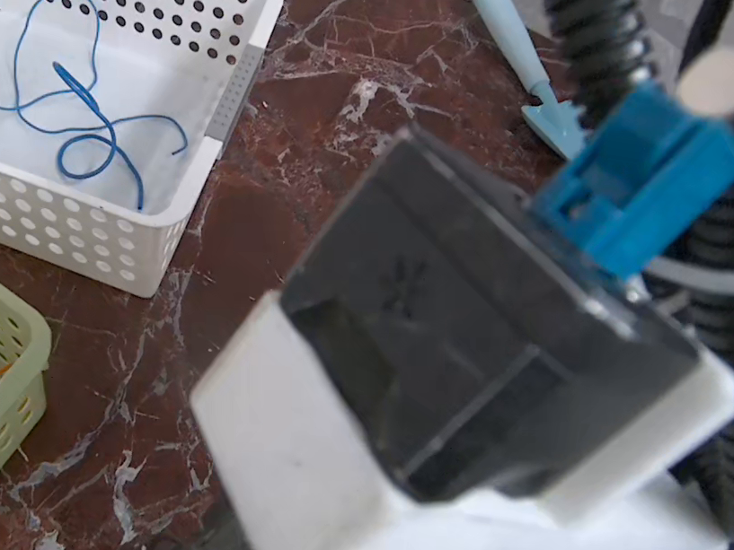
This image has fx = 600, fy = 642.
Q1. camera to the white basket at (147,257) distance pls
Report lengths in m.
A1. 0.304 m

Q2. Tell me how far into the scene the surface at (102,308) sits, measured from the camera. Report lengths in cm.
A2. 33.0 cm

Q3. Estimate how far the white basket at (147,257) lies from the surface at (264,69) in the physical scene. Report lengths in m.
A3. 0.228 m

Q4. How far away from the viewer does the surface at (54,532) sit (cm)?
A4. 26.4 cm

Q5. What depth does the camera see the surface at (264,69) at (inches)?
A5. 18.8 in

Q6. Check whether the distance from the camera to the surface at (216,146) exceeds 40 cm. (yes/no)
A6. No

